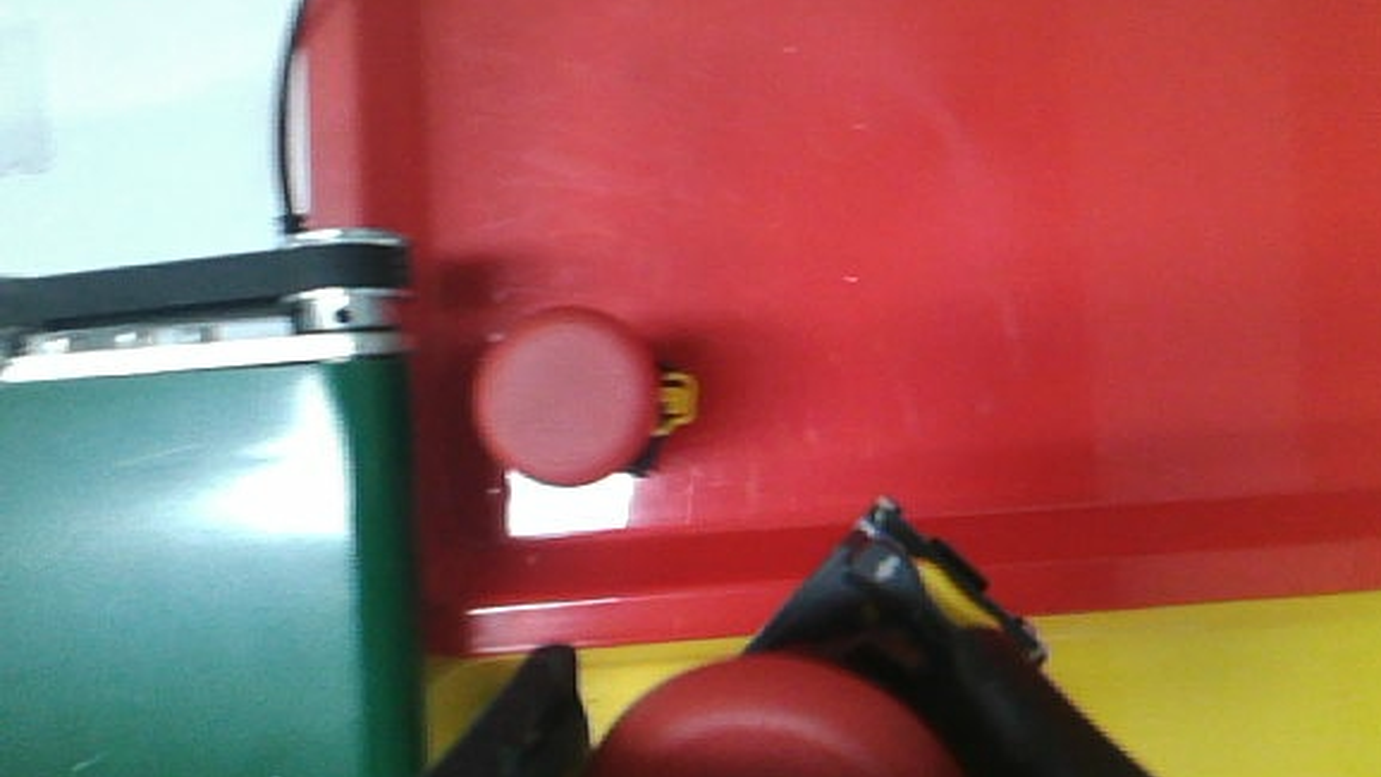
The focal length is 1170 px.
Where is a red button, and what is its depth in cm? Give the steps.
Location: (565, 390)
Endpoints: (474, 396), (655, 396)
Size in the image = 655 - 474 = 181 px
Actual size ≈ 3.8 cm
Depth = focal length * actual size / size in the image = 1170 * 3.8 / 181 = 24.6 cm
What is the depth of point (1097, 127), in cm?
32.8
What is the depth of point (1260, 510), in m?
0.31
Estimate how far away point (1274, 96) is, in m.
0.33
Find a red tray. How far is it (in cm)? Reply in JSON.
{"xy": [1064, 209], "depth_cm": 32.7}
